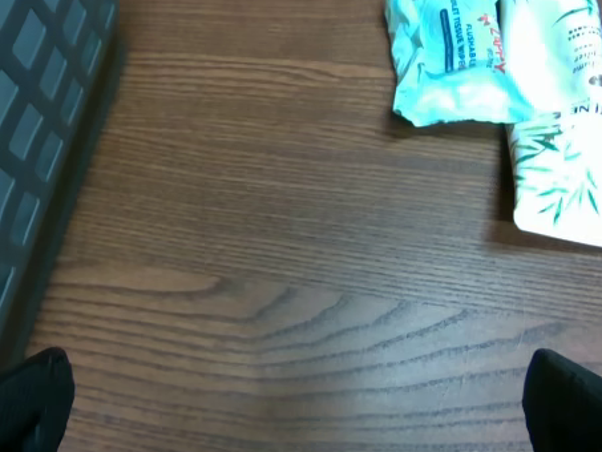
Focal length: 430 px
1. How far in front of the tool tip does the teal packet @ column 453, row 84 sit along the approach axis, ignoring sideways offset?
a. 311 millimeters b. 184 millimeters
b
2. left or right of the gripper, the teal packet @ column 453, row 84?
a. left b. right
b
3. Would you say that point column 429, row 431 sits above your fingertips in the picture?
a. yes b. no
b
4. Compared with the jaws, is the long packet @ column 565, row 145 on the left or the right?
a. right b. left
a
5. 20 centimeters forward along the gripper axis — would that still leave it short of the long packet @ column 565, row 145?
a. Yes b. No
b
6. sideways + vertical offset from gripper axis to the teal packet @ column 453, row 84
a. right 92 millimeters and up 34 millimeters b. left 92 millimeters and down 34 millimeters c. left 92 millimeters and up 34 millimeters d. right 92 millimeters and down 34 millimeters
a
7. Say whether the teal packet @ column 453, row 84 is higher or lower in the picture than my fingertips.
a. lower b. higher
b
